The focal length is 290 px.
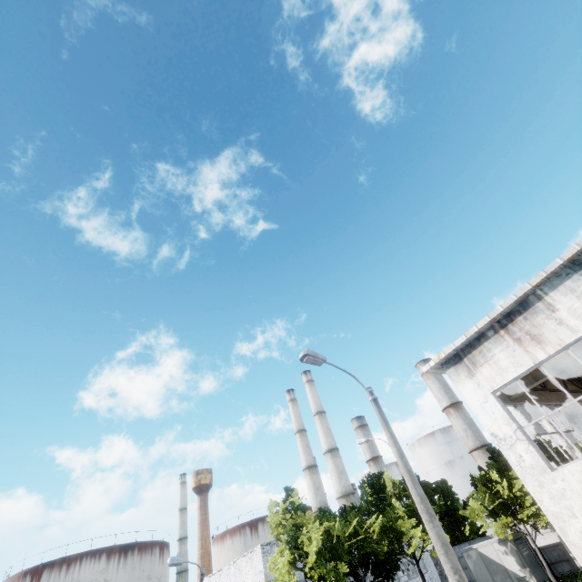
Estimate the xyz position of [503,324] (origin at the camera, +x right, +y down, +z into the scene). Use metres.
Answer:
(7.91, 1.24, 10.84)

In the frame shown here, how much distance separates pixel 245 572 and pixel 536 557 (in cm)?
2440

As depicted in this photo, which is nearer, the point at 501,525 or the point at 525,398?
the point at 525,398

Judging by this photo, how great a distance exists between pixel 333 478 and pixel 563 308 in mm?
44465

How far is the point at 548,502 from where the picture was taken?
29.1ft

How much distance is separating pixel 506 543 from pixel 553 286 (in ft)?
90.8

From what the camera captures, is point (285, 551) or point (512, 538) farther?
point (512, 538)

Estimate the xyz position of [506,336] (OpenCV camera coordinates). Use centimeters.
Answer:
(791, 165, 1066)

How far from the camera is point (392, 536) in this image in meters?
20.7

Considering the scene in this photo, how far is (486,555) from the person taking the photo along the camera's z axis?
25.6 metres

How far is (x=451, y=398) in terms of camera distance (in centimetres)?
7881

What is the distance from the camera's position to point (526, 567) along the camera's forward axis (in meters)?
23.2

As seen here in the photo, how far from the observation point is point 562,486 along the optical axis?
342 inches

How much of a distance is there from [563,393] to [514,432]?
391 inches

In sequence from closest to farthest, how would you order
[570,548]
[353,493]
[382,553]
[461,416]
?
[570,548] < [382,553] < [353,493] < [461,416]

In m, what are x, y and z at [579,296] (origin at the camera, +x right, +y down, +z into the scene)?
(9.10, 0.16, 9.17)

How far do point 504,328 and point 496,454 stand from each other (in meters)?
28.4

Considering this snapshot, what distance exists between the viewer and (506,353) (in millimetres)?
10555

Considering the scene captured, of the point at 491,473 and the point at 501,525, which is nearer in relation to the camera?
the point at 501,525

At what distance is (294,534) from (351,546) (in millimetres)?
4000

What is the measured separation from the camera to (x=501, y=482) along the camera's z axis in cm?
2380

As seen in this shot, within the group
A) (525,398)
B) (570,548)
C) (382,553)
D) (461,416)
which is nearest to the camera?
(570,548)

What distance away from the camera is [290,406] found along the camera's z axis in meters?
58.2
